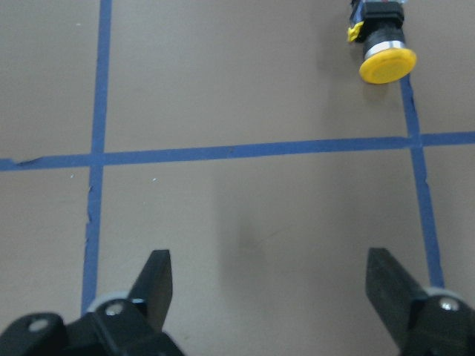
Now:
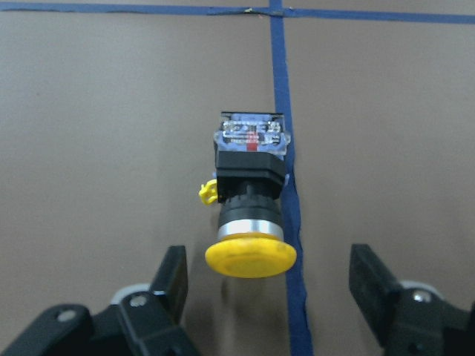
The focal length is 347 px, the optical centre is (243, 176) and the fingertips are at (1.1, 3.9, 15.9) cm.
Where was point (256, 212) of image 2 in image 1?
[390, 36]
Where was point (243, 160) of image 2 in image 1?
[381, 7]
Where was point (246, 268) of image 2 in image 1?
[386, 73]
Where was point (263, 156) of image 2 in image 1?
[393, 4]
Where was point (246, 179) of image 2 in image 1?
[382, 20]
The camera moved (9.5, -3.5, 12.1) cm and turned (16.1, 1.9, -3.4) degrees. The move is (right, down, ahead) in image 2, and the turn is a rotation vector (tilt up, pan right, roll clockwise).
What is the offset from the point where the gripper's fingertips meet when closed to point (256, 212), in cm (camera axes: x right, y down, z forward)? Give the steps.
Match in image 1: (390, 36)
Lens distortion: small
With the camera's turn undone = (390, 36) rotated by (-16.1, -1.9, 3.4) degrees = (372, 149)
Shift in x = 372 - 256 = 116 px
Pixels from centre = 372 - 243 = 129 px
Depth = (focal length * move right - pixels from centre * move ahead) / shift = (347 * 9.5 - 129 * 12.1) / 116 = (3296.5 - 1560.9) / 116 = 1735.6 / 116 = 15.0 cm
Right of the camera = (x - centre x) * depth / focal length = (256 - 243) * 15.0 / 347 = 0.6 cm
Down from the camera = (y - centre y) * depth / focal length = (212 - 176) * 15.0 / 347 = 1.6 cm
Offset = (right, down, depth) - fingertips = (0.6, 1.6, 15.0) - (1.1, 3.9, 15.9) = (-0.5, -2.3, -0.9) cm
Between the fingers? no
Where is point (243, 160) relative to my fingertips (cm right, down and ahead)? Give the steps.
Match in image 1: (381, 7)
Lens distortion: small
With the camera's turn undone = (381, 7) rotated by (-16.1, -1.9, 3.4) degrees = (363, 124)
Shift in x = 363 - 243 = 120 px
Pixels from centre = 363 - 243 = 120 px
Depth = (focal length * move right - pixels from centre * move ahead) / shift = (347 * 9.5 - 120 * 12.1) / 120 = (3296.5 - 1452) / 120 = 1844.5 / 120 = 15.4 cm
Right of the camera = (x - centre x) * depth / focal length = (243 - 243) * 15.4 / 347 = 0.0 cm
Down from the camera = (y - centre y) * depth / focal length = (160 - 176) * 15.4 / 347 = -0.7 cm
Offset = (right, down, depth) - fingertips = (0.0, -0.7, 15.4) - (1.1, 3.9, 15.9) = (-1.1, -4.6, -0.5) cm
Between the fingers? no
